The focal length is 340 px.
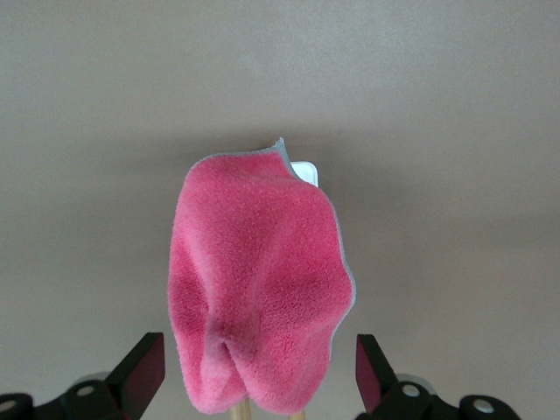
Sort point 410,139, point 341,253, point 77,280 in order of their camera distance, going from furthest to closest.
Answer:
point 77,280
point 410,139
point 341,253

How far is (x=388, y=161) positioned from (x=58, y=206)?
1.037 feet

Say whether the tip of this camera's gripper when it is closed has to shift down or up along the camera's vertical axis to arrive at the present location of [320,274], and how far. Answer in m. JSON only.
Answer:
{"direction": "up", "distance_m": 0.025}

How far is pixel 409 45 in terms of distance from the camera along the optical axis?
27.5 cm

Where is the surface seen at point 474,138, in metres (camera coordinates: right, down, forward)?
(0.171, -0.067, 0.300)

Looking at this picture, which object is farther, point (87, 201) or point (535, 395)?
point (535, 395)

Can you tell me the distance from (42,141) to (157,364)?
26.4cm

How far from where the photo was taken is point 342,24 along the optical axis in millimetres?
271

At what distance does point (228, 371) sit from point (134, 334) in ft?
0.809

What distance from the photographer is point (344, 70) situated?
0.282 m

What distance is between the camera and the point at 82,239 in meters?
0.337

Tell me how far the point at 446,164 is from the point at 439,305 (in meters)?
0.153

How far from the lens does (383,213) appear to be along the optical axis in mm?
325

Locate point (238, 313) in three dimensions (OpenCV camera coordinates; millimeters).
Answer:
(-22, 50, 169)

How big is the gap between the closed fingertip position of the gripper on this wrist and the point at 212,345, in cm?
2.5

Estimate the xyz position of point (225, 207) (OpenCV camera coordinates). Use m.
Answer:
(-0.031, -0.003, 0.184)

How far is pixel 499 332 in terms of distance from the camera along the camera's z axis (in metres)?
0.370

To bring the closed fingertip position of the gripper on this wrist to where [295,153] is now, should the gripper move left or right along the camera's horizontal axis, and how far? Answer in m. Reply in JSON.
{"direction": "right", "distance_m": 0.022}

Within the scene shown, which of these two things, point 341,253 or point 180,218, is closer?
point 180,218

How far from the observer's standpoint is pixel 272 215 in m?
0.191

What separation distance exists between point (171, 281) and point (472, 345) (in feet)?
1.146

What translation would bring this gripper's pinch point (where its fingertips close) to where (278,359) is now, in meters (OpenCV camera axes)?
(0.008, 0.020, 0.027)

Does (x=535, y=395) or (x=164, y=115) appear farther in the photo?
(x=535, y=395)

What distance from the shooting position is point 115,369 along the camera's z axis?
0.118 m

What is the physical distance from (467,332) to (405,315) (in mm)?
75

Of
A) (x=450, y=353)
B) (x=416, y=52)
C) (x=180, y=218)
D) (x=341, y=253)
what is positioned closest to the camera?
(x=180, y=218)

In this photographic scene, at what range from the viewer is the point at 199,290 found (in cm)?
18.2
